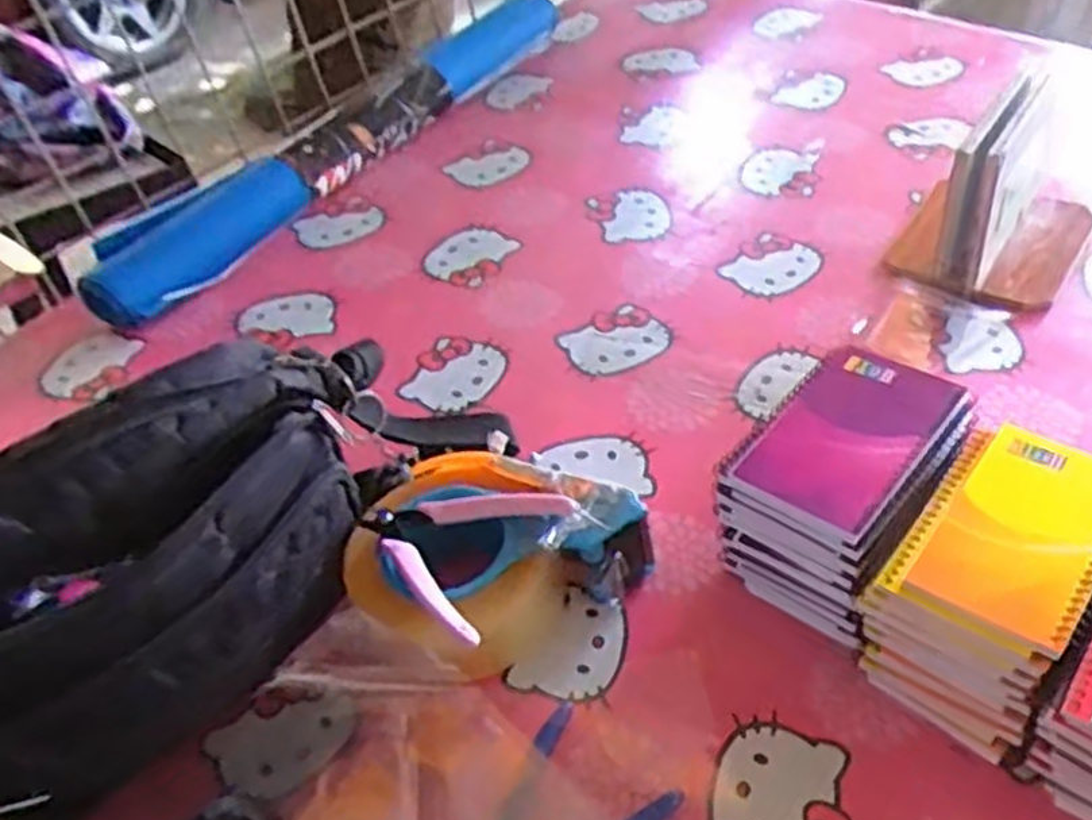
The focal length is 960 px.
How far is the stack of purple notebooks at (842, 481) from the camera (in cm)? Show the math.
Endpoints: (890, 358), (765, 602)
Actual span ~ 16.5 cm
Span in the image = sqrt((890 - 765)**2 + (602 - 358)**2) = 274 px
Depth = focal length * actual span / span in the image = 960 * 16.5 / 274 = 57.8 cm
